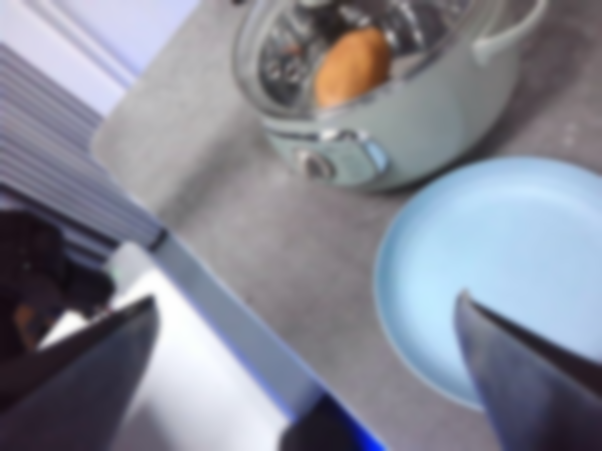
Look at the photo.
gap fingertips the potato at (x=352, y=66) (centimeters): 30.4
